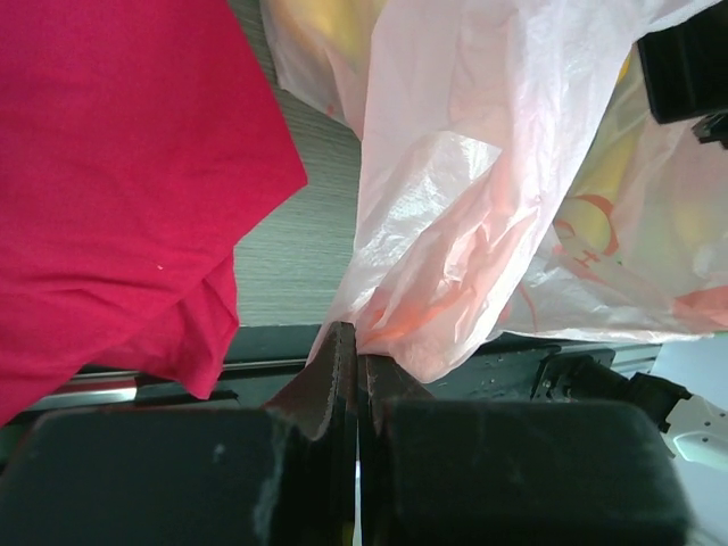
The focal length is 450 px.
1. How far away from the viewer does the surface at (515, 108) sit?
5.1 in
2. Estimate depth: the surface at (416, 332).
4.9 in
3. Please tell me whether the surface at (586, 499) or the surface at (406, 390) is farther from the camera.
the surface at (406, 390)
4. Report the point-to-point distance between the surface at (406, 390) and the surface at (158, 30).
8.5 in
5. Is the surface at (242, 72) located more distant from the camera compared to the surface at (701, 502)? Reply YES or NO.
NO
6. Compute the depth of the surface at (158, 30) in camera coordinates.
8.3 in
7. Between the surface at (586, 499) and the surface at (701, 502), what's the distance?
39.3 in
